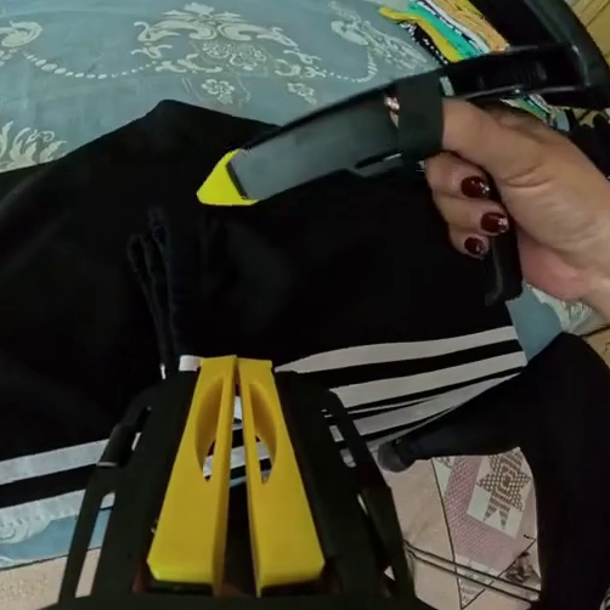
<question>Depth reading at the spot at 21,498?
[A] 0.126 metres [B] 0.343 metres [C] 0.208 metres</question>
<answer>[A] 0.126 metres</answer>
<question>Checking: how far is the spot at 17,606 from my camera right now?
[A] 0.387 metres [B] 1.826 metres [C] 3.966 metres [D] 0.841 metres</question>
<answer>[A] 0.387 metres</answer>
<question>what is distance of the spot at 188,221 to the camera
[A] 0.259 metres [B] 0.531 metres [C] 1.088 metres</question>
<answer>[A] 0.259 metres</answer>
